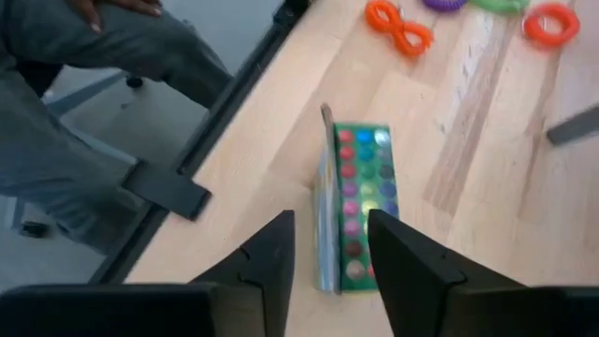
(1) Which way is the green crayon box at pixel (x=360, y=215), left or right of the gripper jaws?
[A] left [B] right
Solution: [B] right
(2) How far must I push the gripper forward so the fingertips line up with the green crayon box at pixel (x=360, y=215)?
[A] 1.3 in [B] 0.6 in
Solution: [B] 0.6 in
